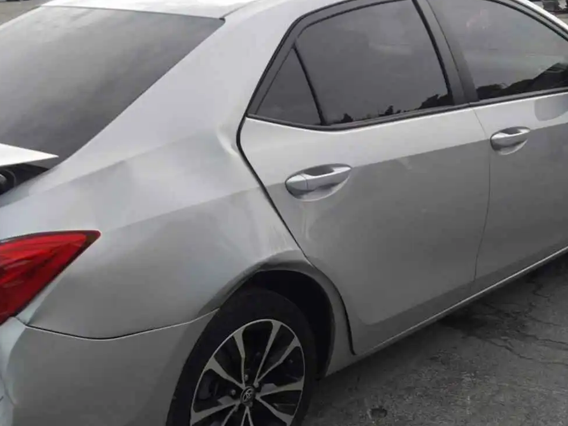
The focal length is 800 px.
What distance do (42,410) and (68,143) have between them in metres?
0.76

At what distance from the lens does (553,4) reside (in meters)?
5.63

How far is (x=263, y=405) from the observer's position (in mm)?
2650

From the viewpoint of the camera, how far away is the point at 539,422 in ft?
10.2

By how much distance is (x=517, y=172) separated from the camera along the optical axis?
350 centimetres

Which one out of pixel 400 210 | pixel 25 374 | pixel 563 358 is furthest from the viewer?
pixel 563 358

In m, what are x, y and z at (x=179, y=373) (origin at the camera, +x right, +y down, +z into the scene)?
(-0.30, 0.47, 2.28)

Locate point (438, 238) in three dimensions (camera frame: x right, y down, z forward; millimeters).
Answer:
(595, 104, 3160)

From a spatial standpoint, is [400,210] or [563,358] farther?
[563,358]

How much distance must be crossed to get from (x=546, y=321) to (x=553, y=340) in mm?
203

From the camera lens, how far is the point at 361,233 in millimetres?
2810

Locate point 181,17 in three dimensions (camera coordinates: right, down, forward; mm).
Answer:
(-358, -677, 2809)

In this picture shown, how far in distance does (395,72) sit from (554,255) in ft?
4.85

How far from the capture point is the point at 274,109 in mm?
2656

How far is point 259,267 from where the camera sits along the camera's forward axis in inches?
95.4

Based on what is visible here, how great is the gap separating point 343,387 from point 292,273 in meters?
0.94

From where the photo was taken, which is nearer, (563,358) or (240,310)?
(240,310)

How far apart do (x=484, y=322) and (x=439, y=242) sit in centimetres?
98

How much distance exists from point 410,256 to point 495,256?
65 cm

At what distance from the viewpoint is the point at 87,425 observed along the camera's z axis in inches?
83.5

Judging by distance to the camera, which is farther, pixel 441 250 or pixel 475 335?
pixel 475 335

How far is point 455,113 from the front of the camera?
10.7ft

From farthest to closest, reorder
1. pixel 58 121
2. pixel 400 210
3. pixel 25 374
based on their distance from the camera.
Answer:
pixel 400 210 → pixel 58 121 → pixel 25 374
